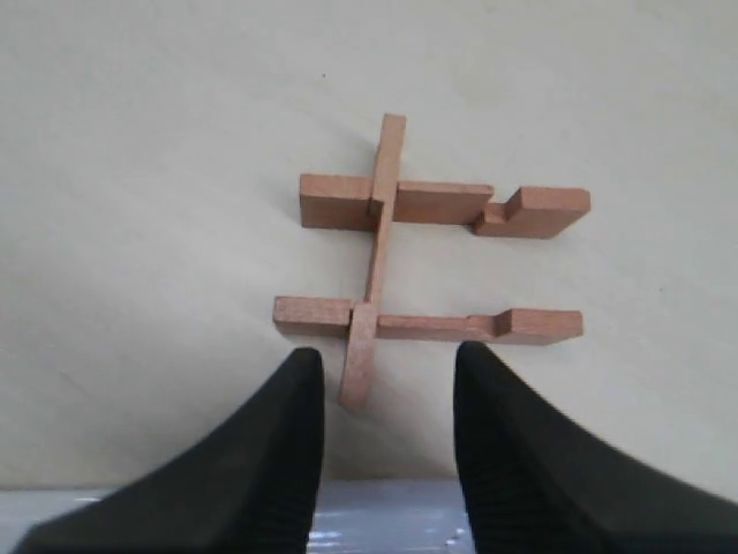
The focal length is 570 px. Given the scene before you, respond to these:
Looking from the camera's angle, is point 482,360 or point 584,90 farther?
point 584,90

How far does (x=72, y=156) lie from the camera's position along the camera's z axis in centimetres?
16.1

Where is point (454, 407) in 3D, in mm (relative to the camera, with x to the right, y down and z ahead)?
(18, 31, 116)

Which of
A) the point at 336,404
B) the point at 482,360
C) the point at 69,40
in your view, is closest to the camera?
the point at 482,360

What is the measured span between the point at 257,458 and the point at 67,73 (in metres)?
0.144

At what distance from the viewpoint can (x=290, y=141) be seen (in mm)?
170

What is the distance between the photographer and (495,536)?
0.293 feet

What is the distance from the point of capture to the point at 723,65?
19.6cm

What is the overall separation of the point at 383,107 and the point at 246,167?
46 mm

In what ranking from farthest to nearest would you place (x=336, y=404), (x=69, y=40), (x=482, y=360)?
(x=69, y=40) > (x=336, y=404) > (x=482, y=360)

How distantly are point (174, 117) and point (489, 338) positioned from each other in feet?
0.362

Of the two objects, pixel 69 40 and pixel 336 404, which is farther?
pixel 69 40

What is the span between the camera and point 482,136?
17.7 cm

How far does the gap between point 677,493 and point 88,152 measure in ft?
0.525

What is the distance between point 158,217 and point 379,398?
0.079 m

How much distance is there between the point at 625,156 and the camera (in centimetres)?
18.1

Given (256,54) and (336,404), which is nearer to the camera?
(336,404)

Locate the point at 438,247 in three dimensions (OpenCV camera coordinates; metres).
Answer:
(0.021, -0.002, 0.165)

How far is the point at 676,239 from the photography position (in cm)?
17.4

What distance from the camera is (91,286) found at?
0.152 meters

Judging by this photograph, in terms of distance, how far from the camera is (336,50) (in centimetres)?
18.1

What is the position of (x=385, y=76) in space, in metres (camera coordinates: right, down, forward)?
(0.006, -0.056, 0.180)

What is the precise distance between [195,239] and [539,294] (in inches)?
3.89
